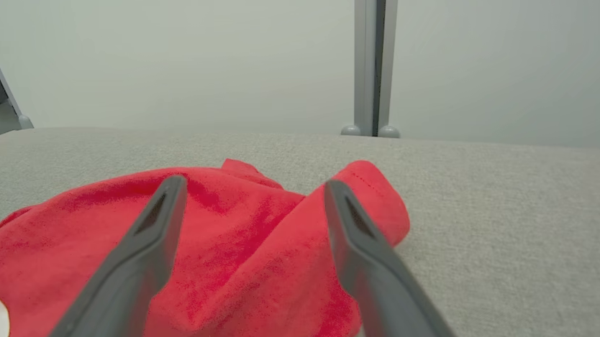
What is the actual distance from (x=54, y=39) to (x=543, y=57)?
39.13 inches

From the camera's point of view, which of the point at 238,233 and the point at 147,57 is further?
the point at 147,57

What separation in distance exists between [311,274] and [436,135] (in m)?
0.571

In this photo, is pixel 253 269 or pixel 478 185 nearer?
pixel 253 269

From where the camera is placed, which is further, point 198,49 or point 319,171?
point 198,49

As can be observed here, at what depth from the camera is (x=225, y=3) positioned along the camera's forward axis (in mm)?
638

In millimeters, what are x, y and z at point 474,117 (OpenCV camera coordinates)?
(297, -88, 641)

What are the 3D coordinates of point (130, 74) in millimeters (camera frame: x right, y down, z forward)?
(-393, -220, 778)

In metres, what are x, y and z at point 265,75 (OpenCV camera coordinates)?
(-0.070, -0.186, 0.694)

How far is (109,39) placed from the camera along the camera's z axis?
743mm

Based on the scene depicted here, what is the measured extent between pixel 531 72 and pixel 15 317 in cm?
69.6

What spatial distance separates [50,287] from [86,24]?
0.757m

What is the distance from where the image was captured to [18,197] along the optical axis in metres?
0.331

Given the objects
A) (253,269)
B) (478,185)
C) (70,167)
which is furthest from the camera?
(70,167)

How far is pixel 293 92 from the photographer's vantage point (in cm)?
69.9

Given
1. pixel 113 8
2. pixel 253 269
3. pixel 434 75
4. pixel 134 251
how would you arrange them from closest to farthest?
1. pixel 134 251
2. pixel 253 269
3. pixel 434 75
4. pixel 113 8

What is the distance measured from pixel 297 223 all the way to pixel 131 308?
118 millimetres

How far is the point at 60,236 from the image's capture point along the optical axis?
206 millimetres

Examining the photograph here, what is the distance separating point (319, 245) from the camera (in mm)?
172

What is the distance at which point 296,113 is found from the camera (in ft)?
2.362

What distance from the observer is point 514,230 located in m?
0.254

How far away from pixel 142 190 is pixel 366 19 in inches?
20.01

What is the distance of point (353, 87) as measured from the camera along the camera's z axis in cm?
66.4
